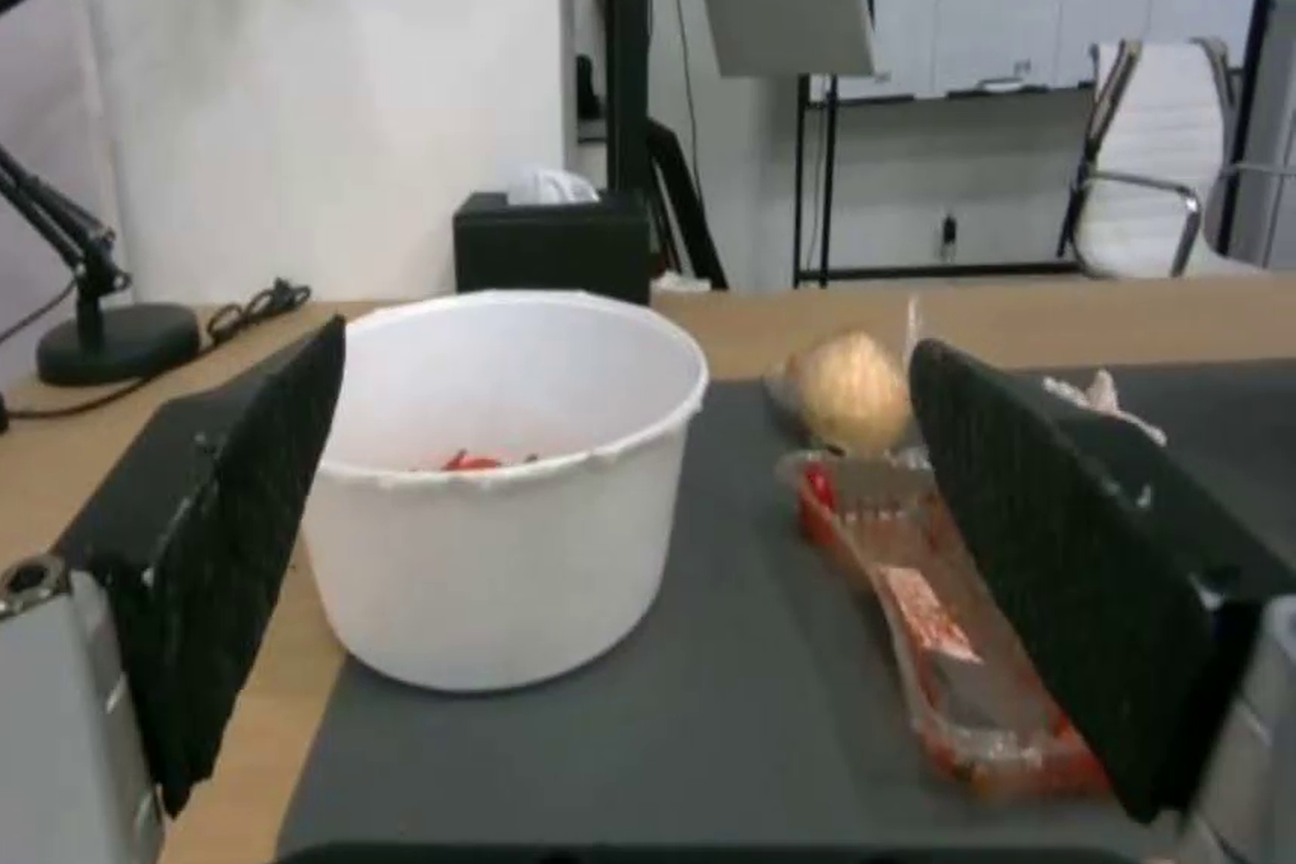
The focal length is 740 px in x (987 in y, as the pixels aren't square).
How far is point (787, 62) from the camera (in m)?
1.94
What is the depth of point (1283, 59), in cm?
274.3
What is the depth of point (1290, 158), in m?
2.74
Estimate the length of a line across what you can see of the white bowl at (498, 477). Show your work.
Actual span ≈ 21.9 cm
Opposite edges: (449, 689), (542, 293)
Apparent span = √((542 - 449)² + (689 - 293)²) = 407 px
